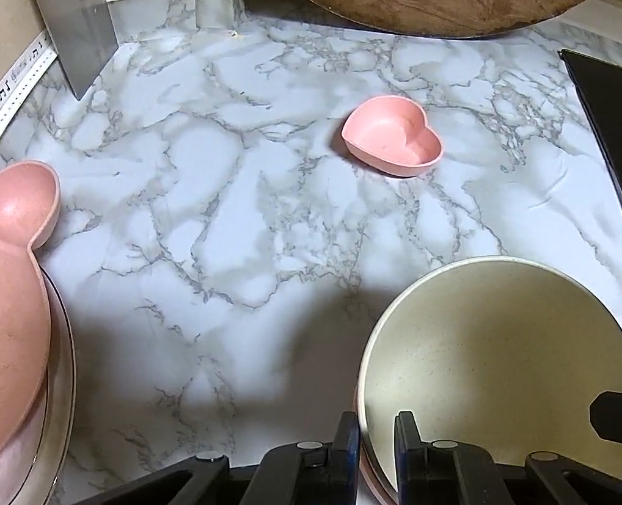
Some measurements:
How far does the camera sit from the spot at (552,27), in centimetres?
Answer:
About 46.6 centimetres from the camera.
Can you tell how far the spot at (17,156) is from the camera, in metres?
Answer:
Depth: 0.307 metres.
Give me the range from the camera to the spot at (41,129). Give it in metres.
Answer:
I'd say 0.335 metres.
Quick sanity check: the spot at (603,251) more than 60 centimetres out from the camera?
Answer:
no
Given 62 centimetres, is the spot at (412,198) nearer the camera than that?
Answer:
yes
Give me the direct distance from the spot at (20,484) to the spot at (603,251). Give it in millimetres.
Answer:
I'd say 399 millimetres.
